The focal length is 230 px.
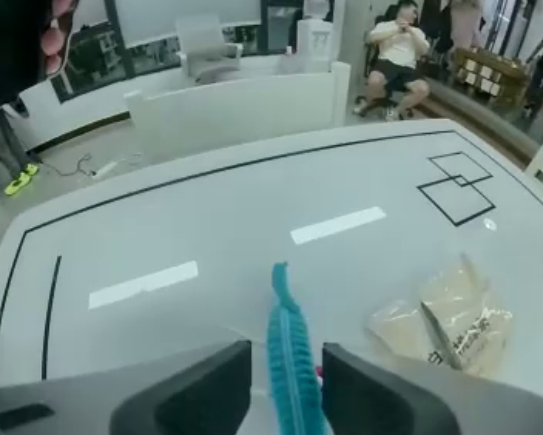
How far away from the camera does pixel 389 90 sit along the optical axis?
1.942 meters

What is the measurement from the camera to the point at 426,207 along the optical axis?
22.6 cm

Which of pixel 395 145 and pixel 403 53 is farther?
pixel 403 53

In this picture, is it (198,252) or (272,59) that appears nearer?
(198,252)

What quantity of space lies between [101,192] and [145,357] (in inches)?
8.88

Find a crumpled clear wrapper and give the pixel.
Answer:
(455, 324)

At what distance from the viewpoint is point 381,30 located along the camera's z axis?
1671 millimetres

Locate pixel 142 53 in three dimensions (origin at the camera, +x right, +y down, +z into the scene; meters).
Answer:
(-1.473, -1.878, 2.192)

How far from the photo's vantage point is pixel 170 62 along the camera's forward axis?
7.738 feet

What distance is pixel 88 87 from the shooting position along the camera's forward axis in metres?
2.163

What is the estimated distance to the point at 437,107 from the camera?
92.37 inches

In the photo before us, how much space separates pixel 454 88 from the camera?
97.73 inches

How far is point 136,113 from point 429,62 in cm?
439.7

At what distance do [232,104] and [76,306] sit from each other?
336 mm

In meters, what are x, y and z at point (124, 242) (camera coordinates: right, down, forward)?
(-0.144, 0.023, 0.207)

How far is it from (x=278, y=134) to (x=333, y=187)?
8.11 inches

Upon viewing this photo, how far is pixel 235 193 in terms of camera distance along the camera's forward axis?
247 mm

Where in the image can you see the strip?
(289, 367)

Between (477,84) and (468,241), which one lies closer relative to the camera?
(468,241)
